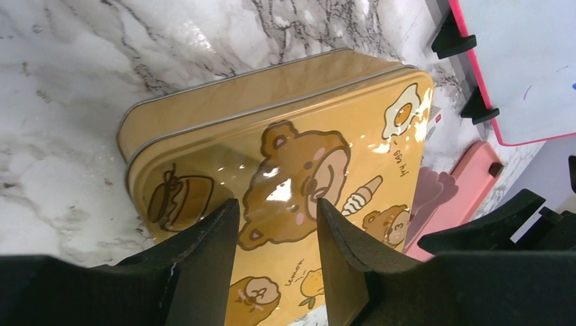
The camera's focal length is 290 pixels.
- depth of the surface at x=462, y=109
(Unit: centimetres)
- Approximately 38.4 centimetres.
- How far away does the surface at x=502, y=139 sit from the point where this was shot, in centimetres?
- The surface at x=502, y=139 sits about 43.7 centimetres away.
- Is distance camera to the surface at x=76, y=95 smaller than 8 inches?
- yes
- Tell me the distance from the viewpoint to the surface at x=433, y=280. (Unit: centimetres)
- 3.8 centimetres from the camera.
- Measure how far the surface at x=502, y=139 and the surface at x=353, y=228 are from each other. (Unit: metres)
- ~0.452 metres
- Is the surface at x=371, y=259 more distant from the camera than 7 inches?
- no
